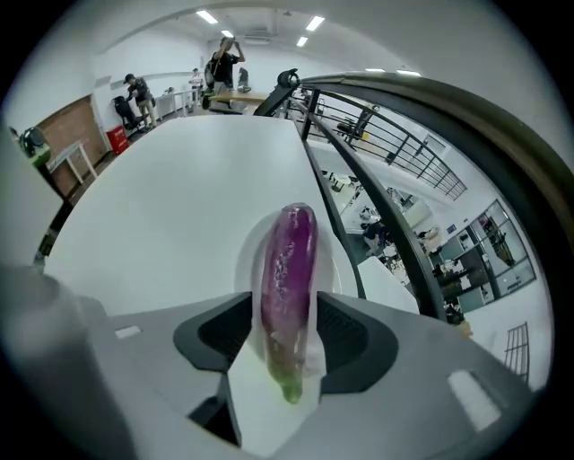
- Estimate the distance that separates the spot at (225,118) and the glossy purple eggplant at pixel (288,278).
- The direct distance between the spot at (225,118) and the glossy purple eggplant at pixel (288,278) works out to 24.8 inches.
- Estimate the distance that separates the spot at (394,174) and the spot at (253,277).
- The direct distance between the spot at (394,174) and the spot at (253,277) works out to 150.5 inches.
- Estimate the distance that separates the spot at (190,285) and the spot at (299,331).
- The direct distance between the spot at (190,285) and the spot at (299,331) works out to 4.7 inches.
